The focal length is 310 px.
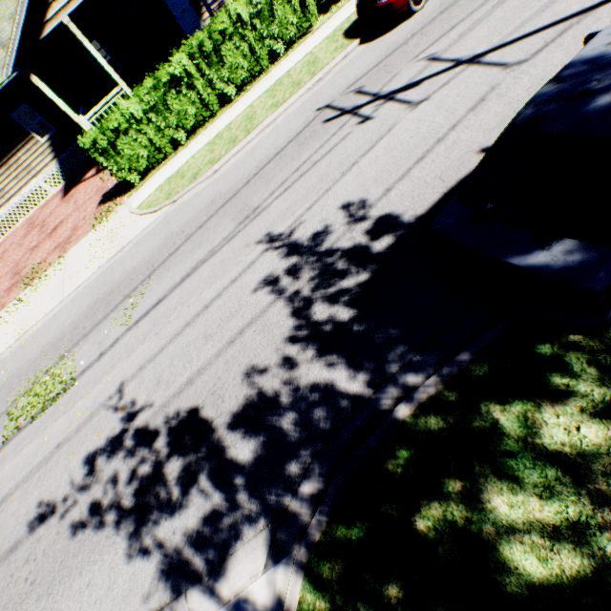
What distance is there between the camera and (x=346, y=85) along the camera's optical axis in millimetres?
8359

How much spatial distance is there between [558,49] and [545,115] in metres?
4.38

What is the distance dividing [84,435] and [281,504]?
471 cm

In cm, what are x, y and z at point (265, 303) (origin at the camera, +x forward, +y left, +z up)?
(559, 73, 4)

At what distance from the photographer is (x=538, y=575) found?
8.14 feet

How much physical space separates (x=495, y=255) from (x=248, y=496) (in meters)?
4.02

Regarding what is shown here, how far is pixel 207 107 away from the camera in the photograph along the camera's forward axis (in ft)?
41.1

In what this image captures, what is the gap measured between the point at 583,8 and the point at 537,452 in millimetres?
7939

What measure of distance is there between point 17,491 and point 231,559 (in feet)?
18.3

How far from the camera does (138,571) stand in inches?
163

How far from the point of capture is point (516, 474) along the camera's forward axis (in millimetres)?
2838

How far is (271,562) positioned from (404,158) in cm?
658

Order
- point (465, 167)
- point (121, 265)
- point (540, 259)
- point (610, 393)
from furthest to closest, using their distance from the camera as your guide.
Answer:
1. point (121, 265)
2. point (465, 167)
3. point (610, 393)
4. point (540, 259)

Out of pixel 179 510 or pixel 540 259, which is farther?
pixel 179 510

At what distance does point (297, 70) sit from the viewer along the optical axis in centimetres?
1022

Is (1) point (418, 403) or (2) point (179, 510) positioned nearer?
(1) point (418, 403)

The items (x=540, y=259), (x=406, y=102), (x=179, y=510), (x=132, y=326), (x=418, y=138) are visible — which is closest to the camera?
(x=540, y=259)

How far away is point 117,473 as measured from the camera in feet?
17.0

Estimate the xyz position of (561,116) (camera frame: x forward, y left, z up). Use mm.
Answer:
(2727, -2288, 1683)

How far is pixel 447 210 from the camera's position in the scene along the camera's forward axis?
3.37 metres

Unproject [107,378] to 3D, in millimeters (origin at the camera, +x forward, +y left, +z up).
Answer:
(6676, 4329, -1596)

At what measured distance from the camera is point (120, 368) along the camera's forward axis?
664cm
